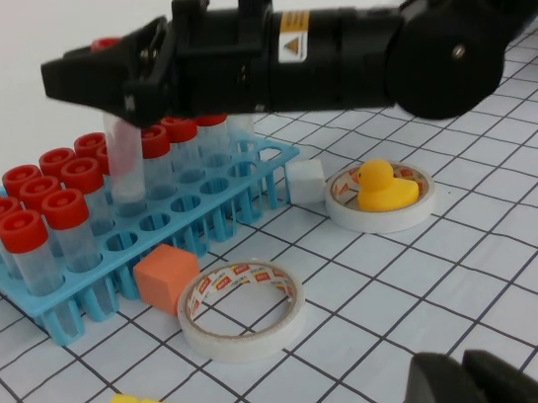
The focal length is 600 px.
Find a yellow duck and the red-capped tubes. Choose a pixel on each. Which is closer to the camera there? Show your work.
Yellow duck: at (389, 187), depth ≈ 50.6 cm
Red-capped tubes: at (26, 232), depth ≈ 38.3 cm
Comparison: 38.3 < 50.6
Closer to the camera: red-capped tubes
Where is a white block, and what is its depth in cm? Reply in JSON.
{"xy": [306, 182], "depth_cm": 54.3}
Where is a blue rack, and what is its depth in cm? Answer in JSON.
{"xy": [55, 316], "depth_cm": 42.5}
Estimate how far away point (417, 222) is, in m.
0.499
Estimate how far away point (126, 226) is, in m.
0.472
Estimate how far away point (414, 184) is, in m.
0.514
